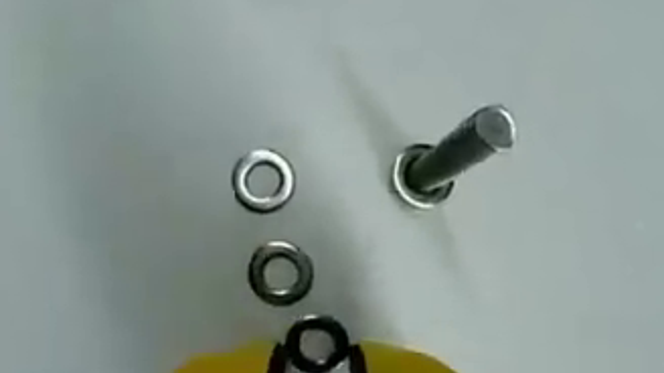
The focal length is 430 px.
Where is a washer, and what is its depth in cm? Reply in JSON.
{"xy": [260, 159], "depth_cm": 13.4}
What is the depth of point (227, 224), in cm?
13.1
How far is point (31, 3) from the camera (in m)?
0.151
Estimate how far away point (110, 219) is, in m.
0.132
